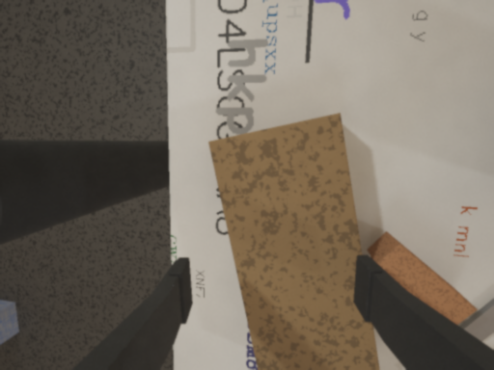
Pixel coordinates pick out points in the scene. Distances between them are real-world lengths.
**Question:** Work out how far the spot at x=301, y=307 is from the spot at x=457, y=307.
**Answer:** 8.2 centimeters

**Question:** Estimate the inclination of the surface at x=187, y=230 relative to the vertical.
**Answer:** 90 degrees

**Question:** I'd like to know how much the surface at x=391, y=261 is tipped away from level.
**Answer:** 1 degree

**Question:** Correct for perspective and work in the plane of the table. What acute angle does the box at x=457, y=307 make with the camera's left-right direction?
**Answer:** 39 degrees

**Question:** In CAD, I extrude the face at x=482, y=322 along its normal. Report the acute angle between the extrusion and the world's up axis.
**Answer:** 1 degree

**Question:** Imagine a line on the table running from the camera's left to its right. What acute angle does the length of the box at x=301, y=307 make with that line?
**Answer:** 78 degrees

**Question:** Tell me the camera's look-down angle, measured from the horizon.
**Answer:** 76 degrees

